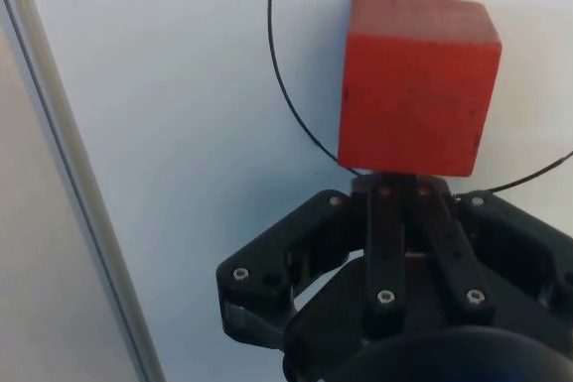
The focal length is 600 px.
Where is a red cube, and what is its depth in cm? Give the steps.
Pixel: (422, 57)
Endpoints: (343, 79), (492, 91)
Size in pixels = sqrt((492 - 343)**2 + (91 - 79)**2) = 149 px
Physical size ~ 4.4 cm
Depth = focal length * physical size / size in pixels = 600 * 4.4 / 149 = 17.7 cm
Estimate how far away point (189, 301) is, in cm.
34.1
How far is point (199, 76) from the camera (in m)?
0.26
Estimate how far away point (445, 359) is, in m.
0.12
